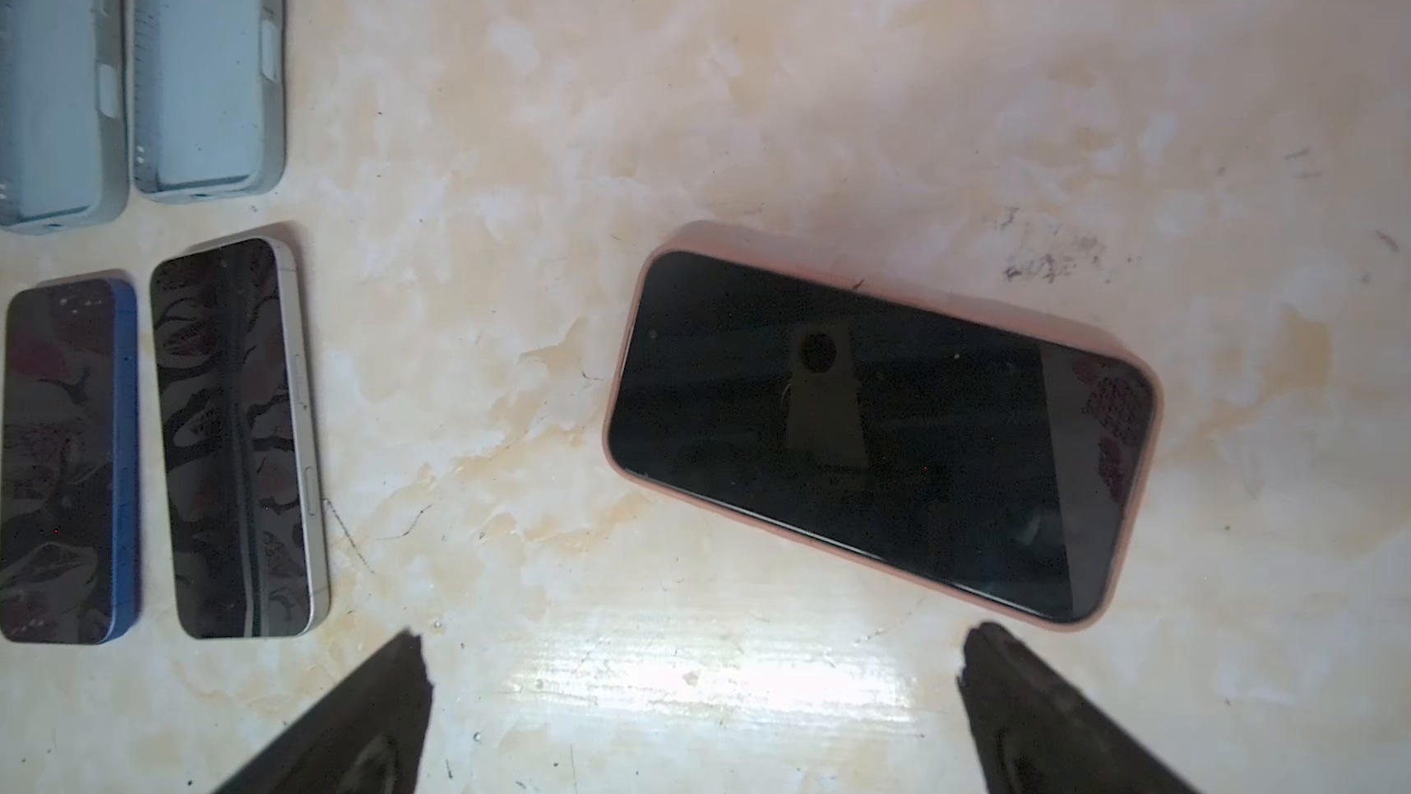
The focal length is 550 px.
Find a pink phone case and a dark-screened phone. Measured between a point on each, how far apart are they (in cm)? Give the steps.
Pink phone case: at (1129, 504), depth ≈ 14.6 cm
Dark-screened phone: at (867, 437), depth ≈ 16.3 cm
Difference in the image plane ≈ 6.6 cm
Depth difference = 16.3 - 14.6 = 1.7 cm
Total distance = √(difference in the image plane² + depth difference²) = √(6.6² + 1.7²) = 6.8 cm
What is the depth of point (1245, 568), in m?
0.147
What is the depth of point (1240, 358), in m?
0.149
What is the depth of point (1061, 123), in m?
0.162
